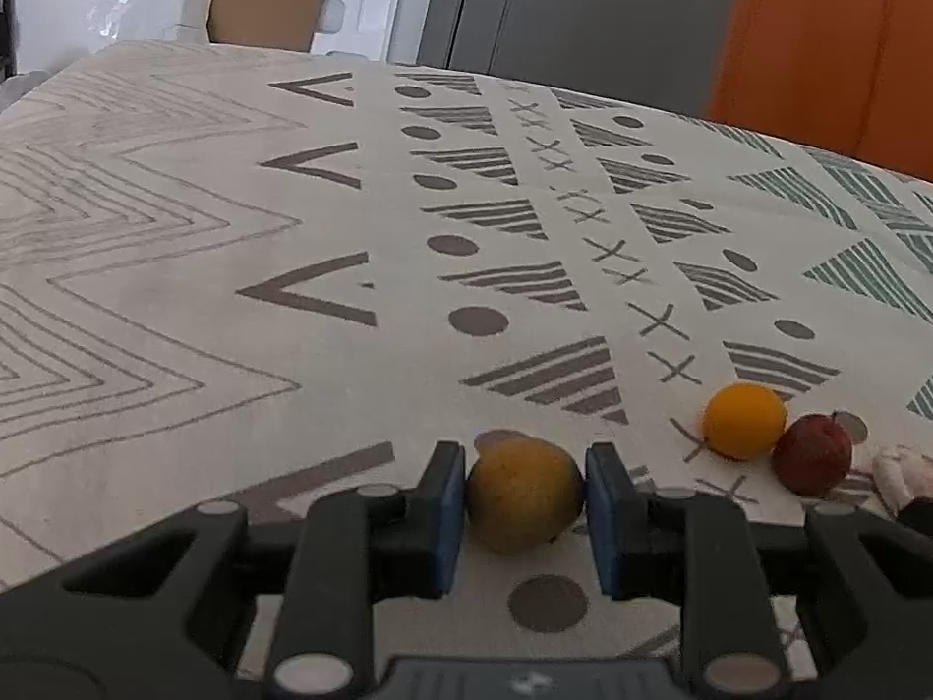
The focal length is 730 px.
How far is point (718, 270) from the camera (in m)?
0.291
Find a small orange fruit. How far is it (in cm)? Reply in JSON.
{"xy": [741, 422], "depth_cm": 20.5}
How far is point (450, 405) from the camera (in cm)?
19.6
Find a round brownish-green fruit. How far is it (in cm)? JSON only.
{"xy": [523, 489], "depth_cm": 13.4}
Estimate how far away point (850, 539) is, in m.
0.086
